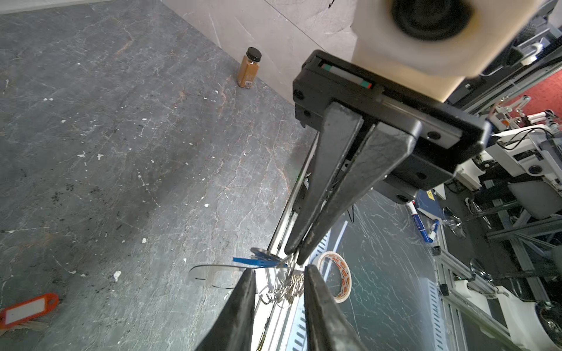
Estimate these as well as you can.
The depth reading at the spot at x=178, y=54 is 57.0 cm.
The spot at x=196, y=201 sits 39.1 cm from the camera.
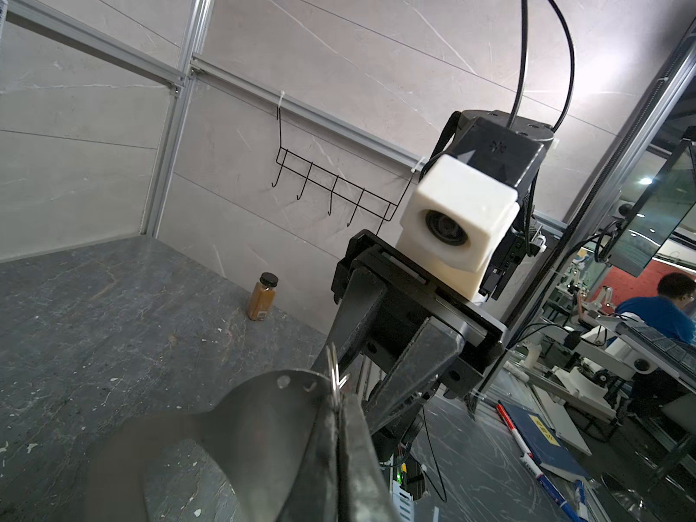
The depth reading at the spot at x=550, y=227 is 66.5 cm.
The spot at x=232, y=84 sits 74.5 cm from the camera.
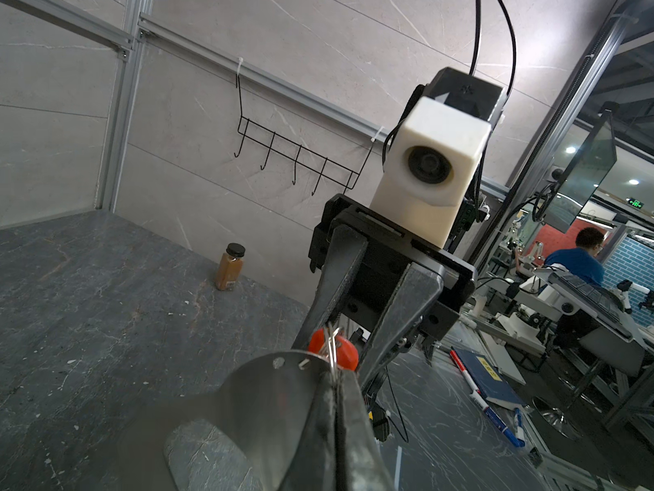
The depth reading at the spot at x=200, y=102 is 72.6 cm.
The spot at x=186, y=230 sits 84.2 cm from the camera.
